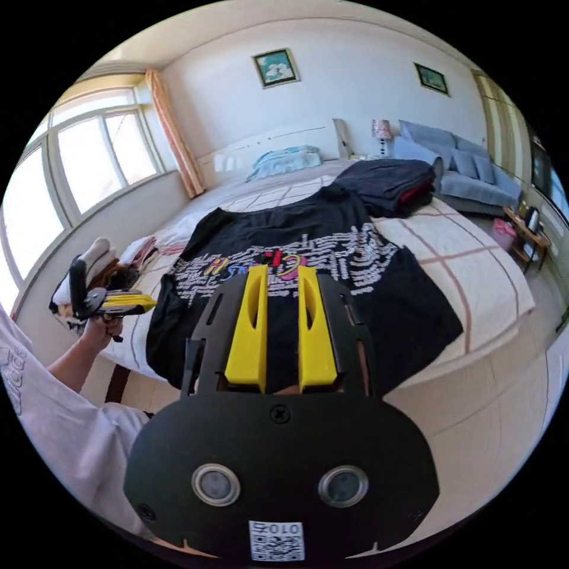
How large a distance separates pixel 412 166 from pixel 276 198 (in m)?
0.599

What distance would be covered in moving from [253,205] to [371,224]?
0.608 metres

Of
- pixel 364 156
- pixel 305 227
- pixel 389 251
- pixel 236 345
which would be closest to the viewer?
pixel 236 345

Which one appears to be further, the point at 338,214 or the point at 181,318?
the point at 338,214

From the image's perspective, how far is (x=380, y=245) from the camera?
0.294 meters

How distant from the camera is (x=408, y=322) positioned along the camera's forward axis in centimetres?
19.5

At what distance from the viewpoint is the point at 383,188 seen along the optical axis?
36.2cm

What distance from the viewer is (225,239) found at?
1.674 feet

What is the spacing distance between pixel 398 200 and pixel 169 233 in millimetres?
892

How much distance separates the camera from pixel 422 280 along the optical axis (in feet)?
0.705

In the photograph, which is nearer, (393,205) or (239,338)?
(239,338)

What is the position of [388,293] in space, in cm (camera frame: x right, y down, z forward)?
(15.9, 0.4, 22.7)

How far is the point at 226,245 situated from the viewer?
479 mm

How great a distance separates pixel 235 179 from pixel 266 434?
232.5cm

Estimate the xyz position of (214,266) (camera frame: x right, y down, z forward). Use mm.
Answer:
(-187, -63, 412)

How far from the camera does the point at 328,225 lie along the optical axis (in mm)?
408

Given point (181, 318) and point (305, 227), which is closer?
point (181, 318)

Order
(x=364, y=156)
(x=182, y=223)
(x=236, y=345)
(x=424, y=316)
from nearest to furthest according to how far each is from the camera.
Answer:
1. (x=236, y=345)
2. (x=424, y=316)
3. (x=182, y=223)
4. (x=364, y=156)

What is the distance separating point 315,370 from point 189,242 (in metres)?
0.619

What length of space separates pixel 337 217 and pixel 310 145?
1784 millimetres

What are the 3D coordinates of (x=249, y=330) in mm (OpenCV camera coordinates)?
(-17, 19, 75)

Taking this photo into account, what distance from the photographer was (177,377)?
0.270 meters

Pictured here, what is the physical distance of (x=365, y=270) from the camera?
26.8 centimetres
